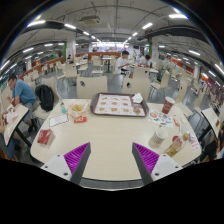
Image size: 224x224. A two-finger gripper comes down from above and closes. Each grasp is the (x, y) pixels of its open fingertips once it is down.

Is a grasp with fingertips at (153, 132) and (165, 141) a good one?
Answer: Yes

